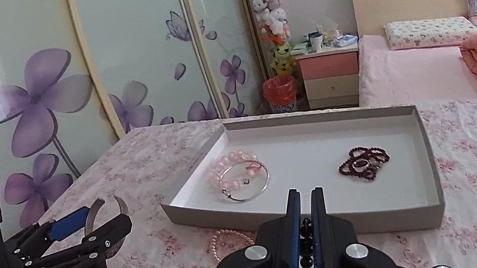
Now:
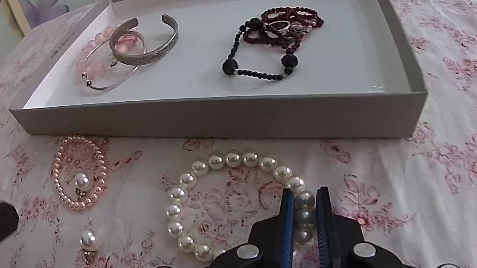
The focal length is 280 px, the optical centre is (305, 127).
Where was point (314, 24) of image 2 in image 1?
[383, 159]
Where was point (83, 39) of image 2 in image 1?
[210, 159]
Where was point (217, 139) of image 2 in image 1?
hidden
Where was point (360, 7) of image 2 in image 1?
[412, 141]
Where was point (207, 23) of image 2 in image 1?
[310, 158]
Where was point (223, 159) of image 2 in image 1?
hidden
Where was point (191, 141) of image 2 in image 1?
hidden
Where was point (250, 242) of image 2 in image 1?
on the gripper
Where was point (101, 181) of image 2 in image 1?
hidden
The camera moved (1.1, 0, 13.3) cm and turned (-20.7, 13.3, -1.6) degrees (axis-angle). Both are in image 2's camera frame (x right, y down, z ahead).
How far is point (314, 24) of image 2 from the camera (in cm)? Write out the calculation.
Match in image 1: (383, 159)
Lens distortion: too large to triangulate
Depth by eye ≈ 21.6 cm
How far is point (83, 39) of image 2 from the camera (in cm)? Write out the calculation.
Match in image 1: (210, 159)
Lens distortion: too large to triangulate
Depth by eye ≈ 23.7 cm
